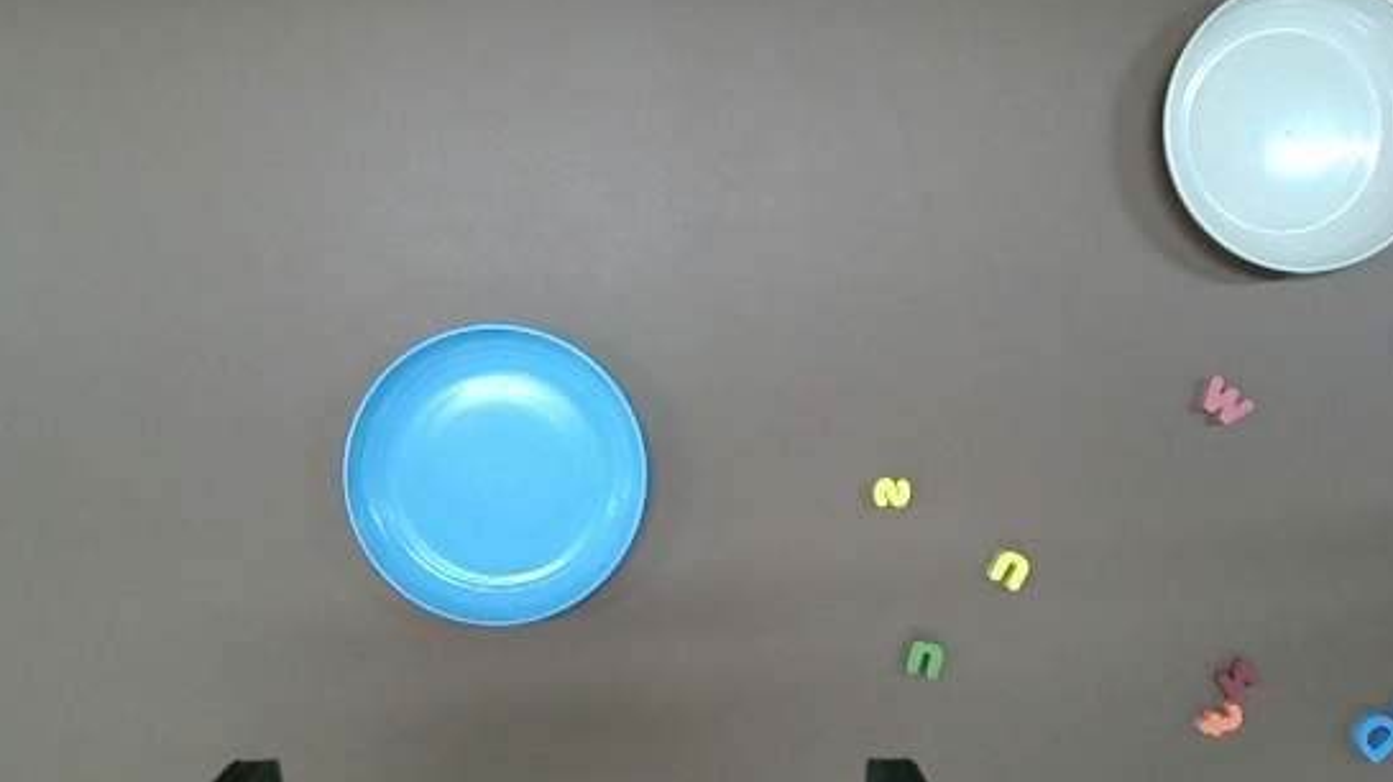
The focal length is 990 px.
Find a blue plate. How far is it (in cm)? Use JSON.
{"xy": [497, 476], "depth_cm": 66.6}
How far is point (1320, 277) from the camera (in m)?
0.68
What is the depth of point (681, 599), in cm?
68.1
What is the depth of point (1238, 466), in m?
0.69
